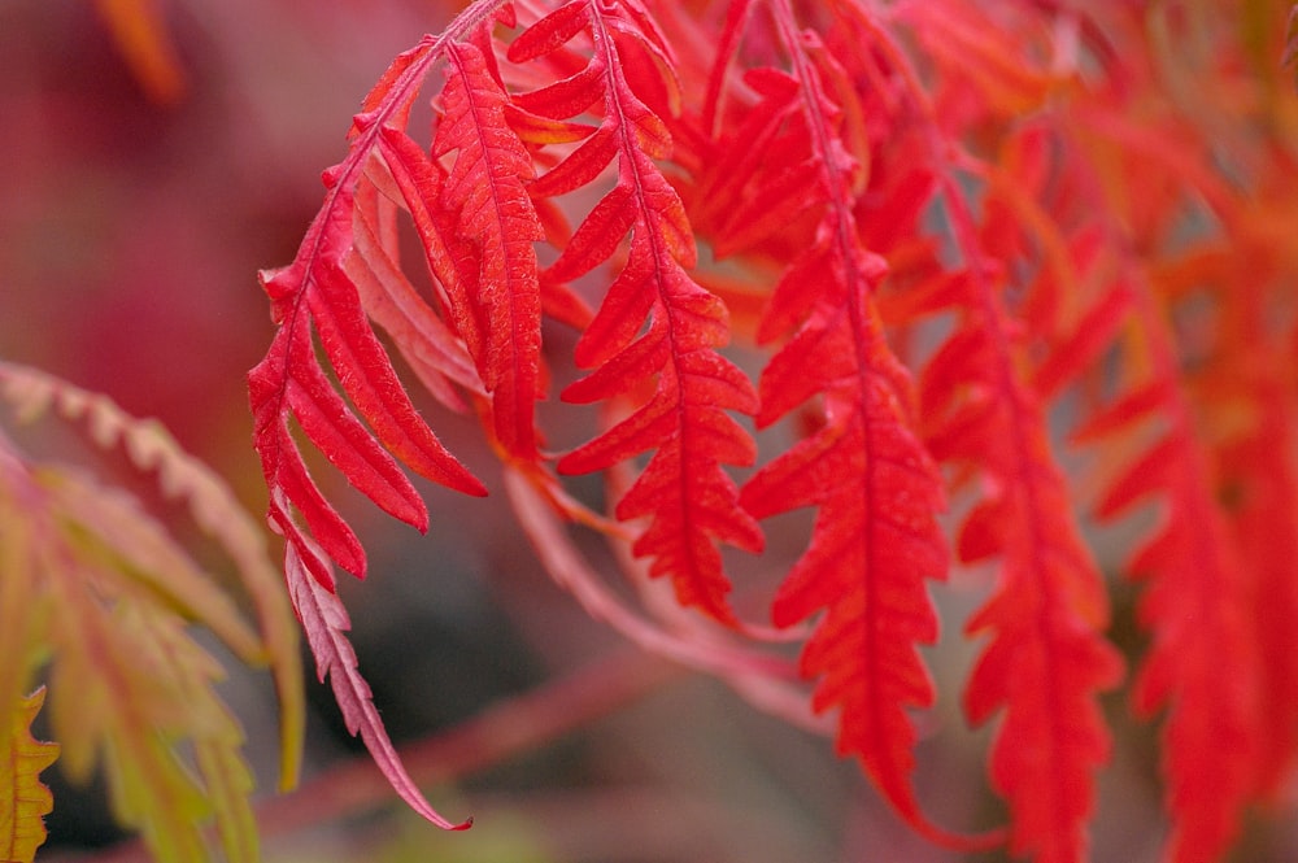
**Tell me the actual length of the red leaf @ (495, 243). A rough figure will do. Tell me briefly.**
At its longest, the red leaf @ (495, 243) measures roughly 50 millimetres.

